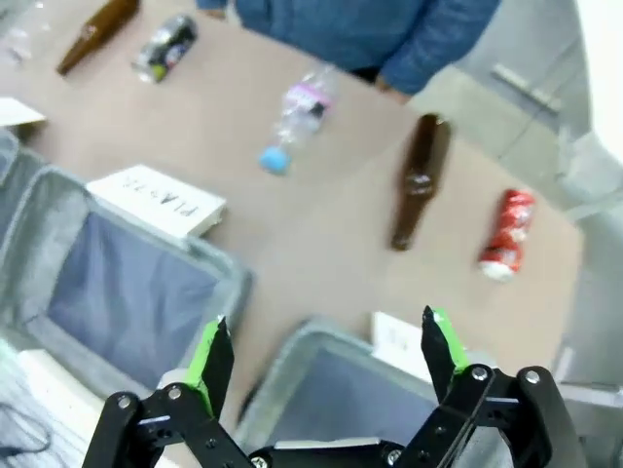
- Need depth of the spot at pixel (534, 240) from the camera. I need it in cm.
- From the viewpoint of this photo, the spot at pixel (534, 240) is 46.8 cm away.
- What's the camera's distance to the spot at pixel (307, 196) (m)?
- The spot at pixel (307, 196) appears at a camera distance of 0.446 m.
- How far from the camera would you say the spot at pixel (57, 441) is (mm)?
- The distance from the camera to the spot at pixel (57, 441) is 329 mm.
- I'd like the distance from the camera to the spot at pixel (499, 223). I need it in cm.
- The distance between the lens and the spot at pixel (499, 223) is 46.0 cm.
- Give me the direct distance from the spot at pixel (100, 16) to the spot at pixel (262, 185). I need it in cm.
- Between the spot at pixel (100, 16) and the spot at pixel (262, 185), the distance is 47.5 cm.
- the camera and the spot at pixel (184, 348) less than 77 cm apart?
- yes
